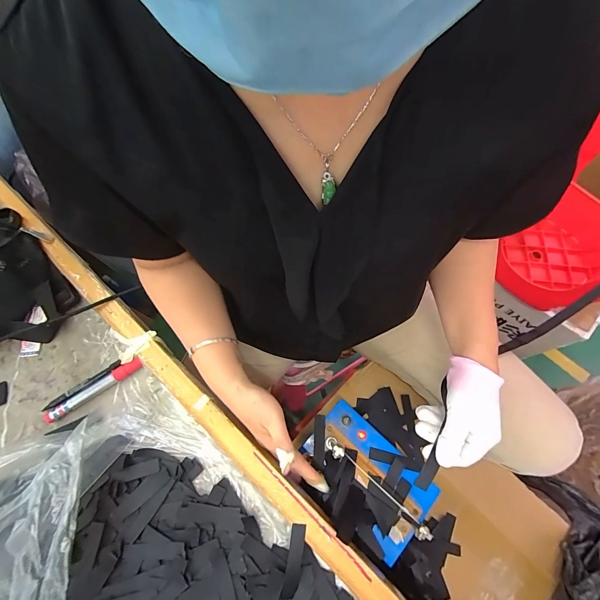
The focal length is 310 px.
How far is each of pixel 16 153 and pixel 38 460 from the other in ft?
2.824

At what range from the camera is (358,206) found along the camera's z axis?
228mm

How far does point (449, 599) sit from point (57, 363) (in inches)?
26.55

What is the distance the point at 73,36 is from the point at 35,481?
414mm

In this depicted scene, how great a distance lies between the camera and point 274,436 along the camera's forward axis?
13.44 inches

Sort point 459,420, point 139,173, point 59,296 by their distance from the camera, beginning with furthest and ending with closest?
1. point 59,296
2. point 459,420
3. point 139,173

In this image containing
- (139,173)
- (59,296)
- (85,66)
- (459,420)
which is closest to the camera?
(85,66)

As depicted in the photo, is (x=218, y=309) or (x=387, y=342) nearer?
(x=218, y=309)

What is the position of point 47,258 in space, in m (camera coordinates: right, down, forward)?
(-0.392, -0.065, 0.478)

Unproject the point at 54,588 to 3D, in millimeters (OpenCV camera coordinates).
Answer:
(-227, 267, 285)

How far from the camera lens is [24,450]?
1.152ft

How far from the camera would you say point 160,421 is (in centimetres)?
39.8

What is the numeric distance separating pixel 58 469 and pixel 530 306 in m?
1.023

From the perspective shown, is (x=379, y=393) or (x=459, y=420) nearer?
(x=459, y=420)

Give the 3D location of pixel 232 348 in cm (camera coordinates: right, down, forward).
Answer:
(-8.5, 6.1, 38.7)

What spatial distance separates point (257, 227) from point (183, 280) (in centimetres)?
18.0

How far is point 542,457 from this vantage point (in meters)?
0.437

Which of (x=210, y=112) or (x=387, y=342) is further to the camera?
(x=387, y=342)

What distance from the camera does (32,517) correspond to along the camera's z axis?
0.315 meters

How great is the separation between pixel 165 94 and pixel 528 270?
978mm

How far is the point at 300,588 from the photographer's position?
0.327 m

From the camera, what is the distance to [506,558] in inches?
18.97

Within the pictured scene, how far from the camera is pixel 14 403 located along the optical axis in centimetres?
41.6
